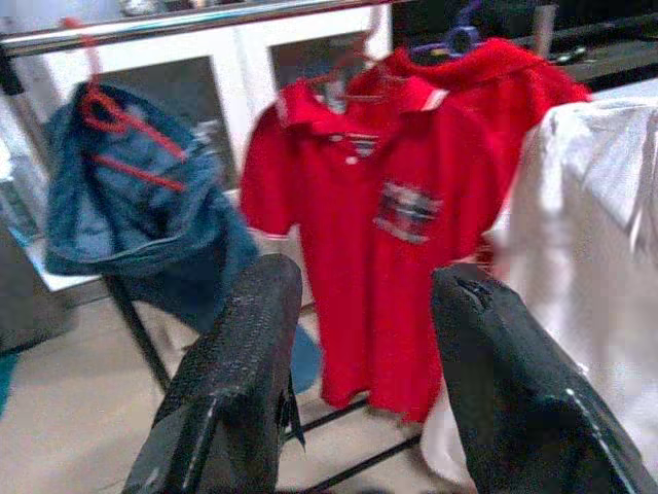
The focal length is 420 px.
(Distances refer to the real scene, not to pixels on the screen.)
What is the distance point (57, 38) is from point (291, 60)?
1.885 feet

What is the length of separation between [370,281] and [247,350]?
0.631 meters

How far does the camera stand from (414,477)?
34.25 inches

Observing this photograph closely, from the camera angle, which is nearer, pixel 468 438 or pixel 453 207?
pixel 468 438

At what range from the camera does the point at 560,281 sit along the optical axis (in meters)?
0.357

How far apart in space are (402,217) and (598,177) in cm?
30.4

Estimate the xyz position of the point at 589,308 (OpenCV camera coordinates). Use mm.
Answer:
(211, 52, 349)

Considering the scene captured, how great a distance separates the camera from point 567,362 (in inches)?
2.54

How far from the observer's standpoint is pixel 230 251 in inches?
18.13

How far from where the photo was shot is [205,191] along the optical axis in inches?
16.09

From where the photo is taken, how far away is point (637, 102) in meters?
0.310

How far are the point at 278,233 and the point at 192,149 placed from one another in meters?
0.243

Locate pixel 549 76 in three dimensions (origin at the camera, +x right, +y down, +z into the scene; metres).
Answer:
(0.278, -0.220, 0.546)

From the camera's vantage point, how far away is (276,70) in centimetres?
92.4

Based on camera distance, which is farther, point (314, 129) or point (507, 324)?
point (314, 129)

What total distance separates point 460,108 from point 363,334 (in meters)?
0.411

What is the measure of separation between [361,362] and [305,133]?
42.5 cm

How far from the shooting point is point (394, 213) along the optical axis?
1.996 ft

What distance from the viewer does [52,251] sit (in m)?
0.438

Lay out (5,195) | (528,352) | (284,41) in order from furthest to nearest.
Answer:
(5,195) > (284,41) > (528,352)

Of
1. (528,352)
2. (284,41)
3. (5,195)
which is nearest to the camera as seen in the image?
(528,352)

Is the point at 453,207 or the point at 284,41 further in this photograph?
the point at 284,41

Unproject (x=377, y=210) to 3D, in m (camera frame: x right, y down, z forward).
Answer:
(0.062, -0.051, 0.621)
